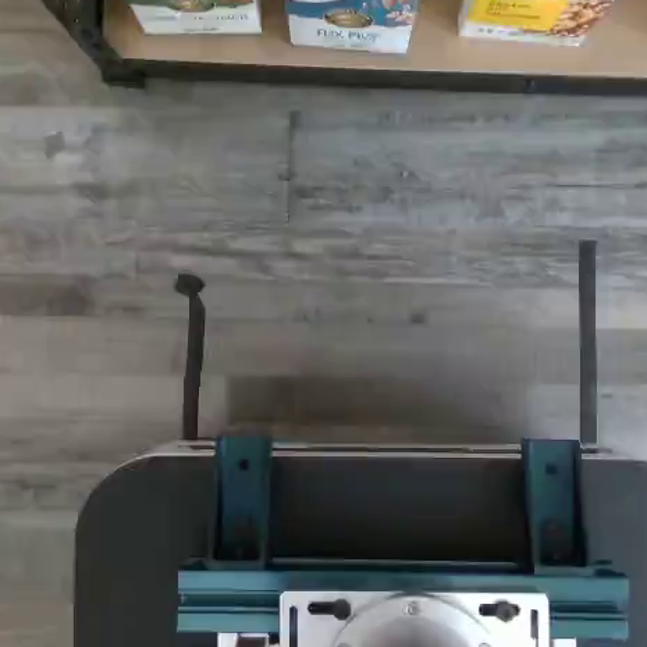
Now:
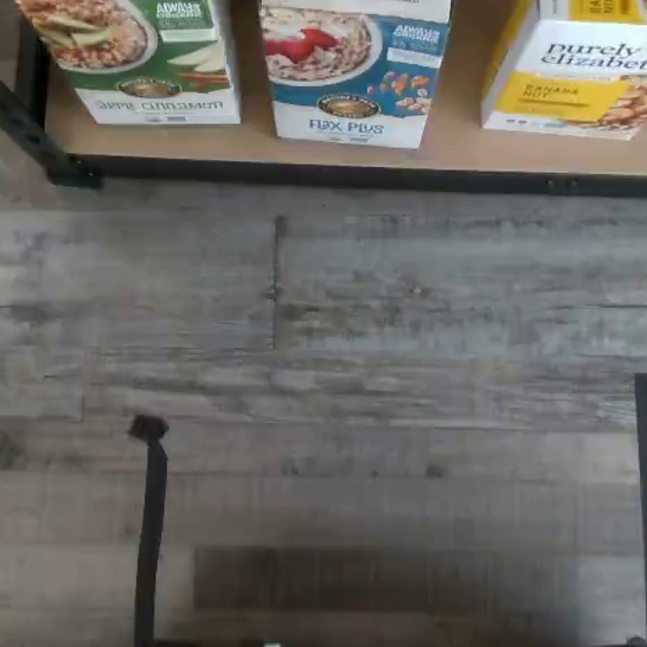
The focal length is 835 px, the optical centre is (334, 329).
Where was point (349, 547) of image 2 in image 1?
[349, 377]
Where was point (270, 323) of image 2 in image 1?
[286, 201]
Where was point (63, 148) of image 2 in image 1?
[120, 54]
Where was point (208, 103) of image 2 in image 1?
[235, 16]
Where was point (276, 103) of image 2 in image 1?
[290, 16]
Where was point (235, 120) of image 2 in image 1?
[257, 30]
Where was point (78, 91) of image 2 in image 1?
[133, 6]
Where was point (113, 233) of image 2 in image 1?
[157, 125]
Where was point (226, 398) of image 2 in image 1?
[251, 261]
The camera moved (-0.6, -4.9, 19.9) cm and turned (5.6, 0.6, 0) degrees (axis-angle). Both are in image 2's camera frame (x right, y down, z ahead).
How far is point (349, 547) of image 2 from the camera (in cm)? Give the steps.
In image 1: (349, 377)
Lens distortion: small
With the camera's turn undone = (349, 377) rotated by (-5.6, -0.6, 0) degrees = (340, 460)
Shift in y = 460 − 547 = -87 px
Pixels from centre = 460 − 329 = 131 px
Depth = (focal length × move down − pixels from centre × move ahead) ÷ shift = (835 × (-4.9) − 131 × 19.9) ÷ (-87) = (-4091.5 − 2606.9) ÷ (-87) = -6698.4 ÷ (-87) = 77.0 cm
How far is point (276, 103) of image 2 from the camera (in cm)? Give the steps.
In image 1: (290, 16)
Lens distortion: small
With the camera's turn undone = (290, 16) rotated by (-5.6, -0.6, 0) degrees = (283, 106)
Shift in x = 283 − 276 = 7 px, too small to triangulate
Estimated depth ≈ 66.7 cm
